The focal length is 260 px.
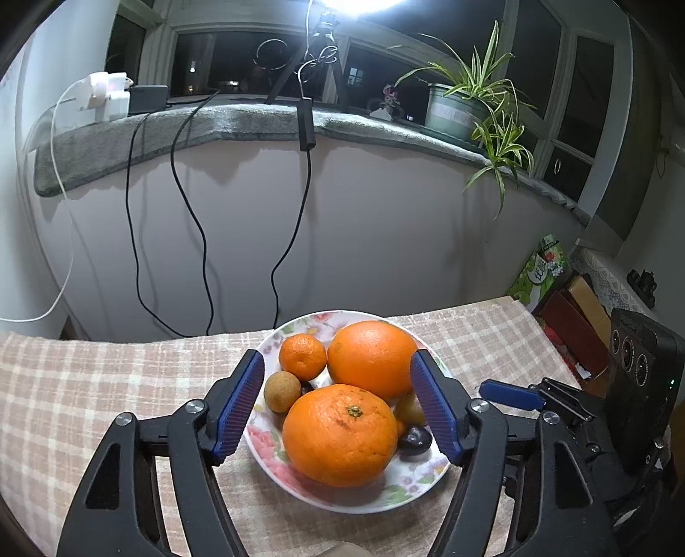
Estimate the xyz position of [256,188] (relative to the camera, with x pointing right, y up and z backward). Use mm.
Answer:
(-108, 129, -326)

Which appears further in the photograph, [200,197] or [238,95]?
[238,95]

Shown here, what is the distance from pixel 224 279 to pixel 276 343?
0.787ft

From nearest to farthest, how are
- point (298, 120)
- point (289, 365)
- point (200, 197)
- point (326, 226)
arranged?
point (289, 365), point (298, 120), point (200, 197), point (326, 226)

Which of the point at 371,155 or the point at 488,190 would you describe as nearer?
the point at 371,155

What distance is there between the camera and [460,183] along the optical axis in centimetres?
41.8

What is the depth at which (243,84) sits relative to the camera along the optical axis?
0.780m

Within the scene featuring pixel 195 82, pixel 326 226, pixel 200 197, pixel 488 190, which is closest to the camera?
pixel 200 197

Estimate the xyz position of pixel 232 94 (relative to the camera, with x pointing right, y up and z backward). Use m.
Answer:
(-0.423, 0.770, -0.795)

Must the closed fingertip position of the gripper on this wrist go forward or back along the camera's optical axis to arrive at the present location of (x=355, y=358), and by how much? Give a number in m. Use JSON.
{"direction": "forward", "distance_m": 0.050}

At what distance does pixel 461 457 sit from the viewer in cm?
6.1

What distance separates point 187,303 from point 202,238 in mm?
134

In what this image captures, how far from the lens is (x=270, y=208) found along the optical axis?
35.1cm

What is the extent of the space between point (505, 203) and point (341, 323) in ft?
1.649

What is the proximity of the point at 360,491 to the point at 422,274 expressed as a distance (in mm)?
476

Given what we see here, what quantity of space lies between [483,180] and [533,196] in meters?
0.229

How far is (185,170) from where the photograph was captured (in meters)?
0.272

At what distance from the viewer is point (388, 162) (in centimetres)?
35.6

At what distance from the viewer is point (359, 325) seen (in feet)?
0.658

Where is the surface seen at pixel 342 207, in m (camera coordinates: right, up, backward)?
(0.008, 0.117, -0.387)

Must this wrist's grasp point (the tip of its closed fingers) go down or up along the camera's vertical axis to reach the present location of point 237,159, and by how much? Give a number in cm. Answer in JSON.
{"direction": "up", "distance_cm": 19.4}

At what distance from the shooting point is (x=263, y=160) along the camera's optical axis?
0.303 m

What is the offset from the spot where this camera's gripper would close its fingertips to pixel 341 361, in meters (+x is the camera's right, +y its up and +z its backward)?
(0.003, -0.021, -0.054)

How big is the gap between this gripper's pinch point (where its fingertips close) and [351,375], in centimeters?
5.8

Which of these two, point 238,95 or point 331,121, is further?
point 238,95

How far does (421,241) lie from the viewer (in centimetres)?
48.5

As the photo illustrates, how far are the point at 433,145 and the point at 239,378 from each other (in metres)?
0.409
